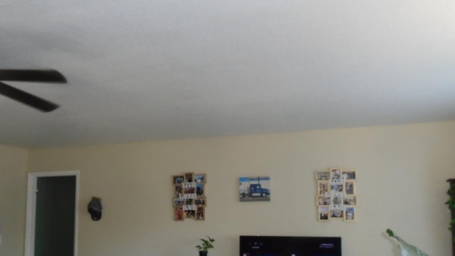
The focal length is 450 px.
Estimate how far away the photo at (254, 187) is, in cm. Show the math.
Edge pixels: (238, 188), (270, 188)
Physical size ≈ 37.4 cm
Size in pixels = 270 − 238 = 32 px
Depth = focal length × physical size ÷ size in pixels = 450 × 37.4 ÷ 32 = 525.9 cm
